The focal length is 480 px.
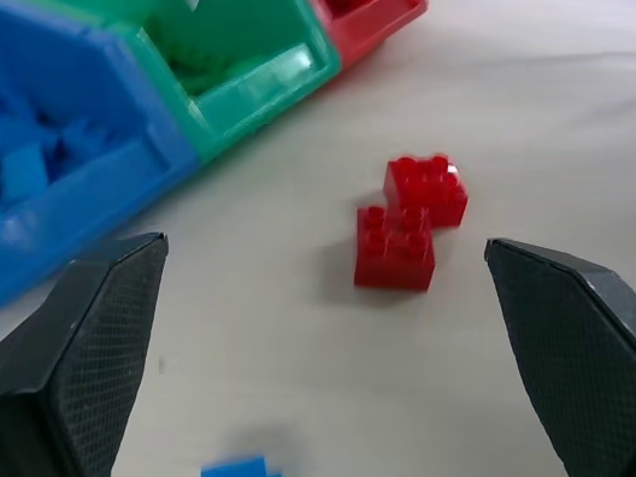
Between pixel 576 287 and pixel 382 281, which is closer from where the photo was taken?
pixel 576 287

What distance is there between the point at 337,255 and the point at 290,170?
6.9 cm

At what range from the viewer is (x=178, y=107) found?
0.211 metres

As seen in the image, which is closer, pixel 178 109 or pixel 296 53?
pixel 178 109

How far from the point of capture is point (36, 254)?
0.558 ft

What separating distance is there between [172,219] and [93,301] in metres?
0.174

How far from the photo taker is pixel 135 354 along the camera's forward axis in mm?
80

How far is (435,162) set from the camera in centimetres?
23.1

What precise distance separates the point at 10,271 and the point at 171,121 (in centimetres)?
9.1

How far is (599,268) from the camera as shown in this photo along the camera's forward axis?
0.261 feet

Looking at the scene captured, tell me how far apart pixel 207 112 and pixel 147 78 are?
3.2 centimetres

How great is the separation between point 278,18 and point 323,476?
0.818 ft

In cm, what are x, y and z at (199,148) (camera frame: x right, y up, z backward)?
(-5.5, 4.2, -21.8)

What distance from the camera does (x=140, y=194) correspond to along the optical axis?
0.655 ft

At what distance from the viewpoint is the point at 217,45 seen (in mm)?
319

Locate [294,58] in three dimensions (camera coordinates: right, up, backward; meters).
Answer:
(-0.013, 0.102, -0.265)

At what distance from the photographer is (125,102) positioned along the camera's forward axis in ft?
0.667

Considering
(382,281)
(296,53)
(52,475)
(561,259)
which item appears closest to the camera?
(52,475)

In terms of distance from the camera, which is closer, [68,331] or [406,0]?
[68,331]

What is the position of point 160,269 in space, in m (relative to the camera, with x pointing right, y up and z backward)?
(-0.032, -0.006, -0.097)

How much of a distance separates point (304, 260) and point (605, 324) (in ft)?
0.502

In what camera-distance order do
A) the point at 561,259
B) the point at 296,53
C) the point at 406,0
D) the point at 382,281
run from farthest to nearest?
the point at 406,0 → the point at 296,53 → the point at 382,281 → the point at 561,259

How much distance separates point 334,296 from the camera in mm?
200
